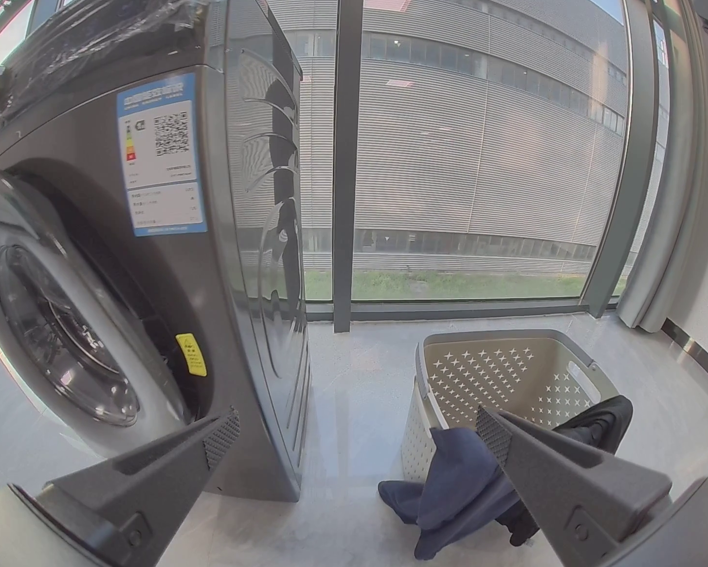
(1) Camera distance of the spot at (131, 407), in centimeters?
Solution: Approximately 24.1 cm
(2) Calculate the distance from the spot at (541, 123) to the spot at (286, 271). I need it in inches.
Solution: Approximately 46.4 in
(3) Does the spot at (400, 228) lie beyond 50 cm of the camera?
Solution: Yes
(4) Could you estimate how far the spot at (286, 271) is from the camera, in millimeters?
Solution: Approximately 391 mm
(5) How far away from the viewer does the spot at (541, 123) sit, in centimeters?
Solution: Approximately 80.0 cm
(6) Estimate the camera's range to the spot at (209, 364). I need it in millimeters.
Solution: Approximately 223 mm
